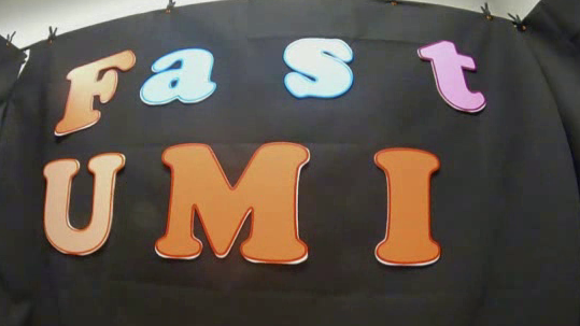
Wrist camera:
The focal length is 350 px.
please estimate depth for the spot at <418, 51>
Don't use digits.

ninety-five centimetres

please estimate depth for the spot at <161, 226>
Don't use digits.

eighty centimetres

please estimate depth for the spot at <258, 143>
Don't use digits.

eighty-six centimetres

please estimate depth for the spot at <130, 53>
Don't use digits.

one hundred two centimetres

